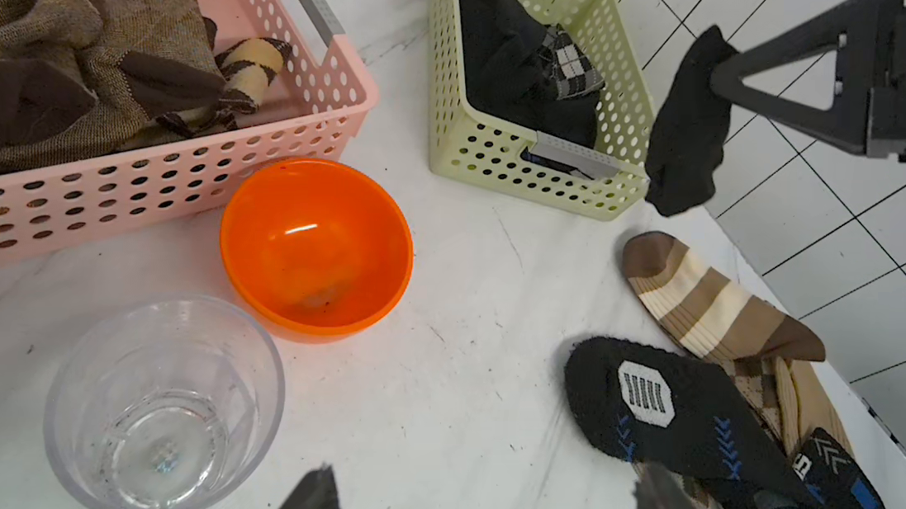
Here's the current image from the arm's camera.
Would shoving the sock at pixel (657,405) leftward bring it closer to the middle of the picture?
Answer:
Yes.
Assuming grippers parked at each side edge of the image and the closer one picks things up, will the right gripper pick up the orange bowl at pixel (316,237)?
Answer:
No.
To set a sponge in the same half of the image as the part of the orange bowl at pixel (316,237), should the robot put it in the right or left half?
Answer:
Left.
